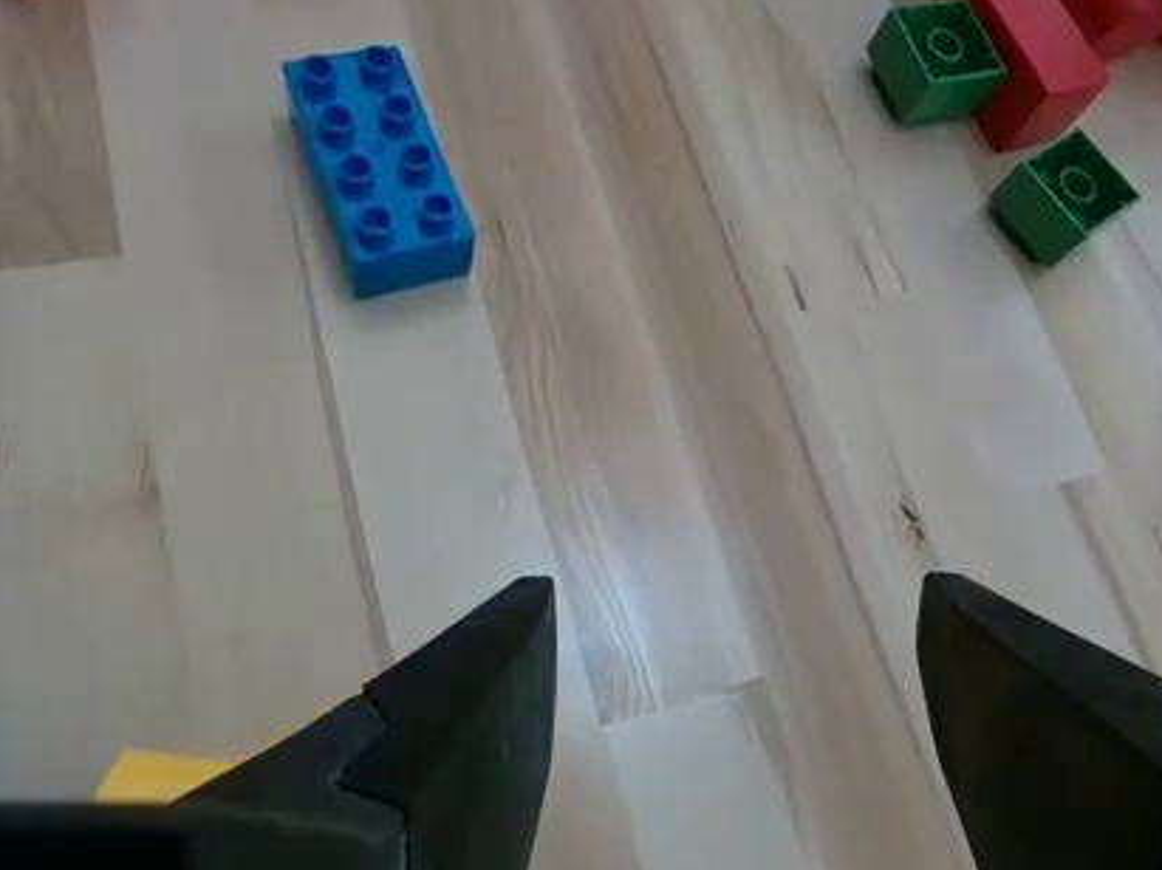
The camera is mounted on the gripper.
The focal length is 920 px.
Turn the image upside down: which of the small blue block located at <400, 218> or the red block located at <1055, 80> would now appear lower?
the red block
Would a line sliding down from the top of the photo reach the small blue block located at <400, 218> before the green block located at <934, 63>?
no
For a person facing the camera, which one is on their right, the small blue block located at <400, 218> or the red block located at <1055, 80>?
the small blue block
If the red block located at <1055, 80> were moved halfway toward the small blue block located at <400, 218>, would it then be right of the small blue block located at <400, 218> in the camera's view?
yes
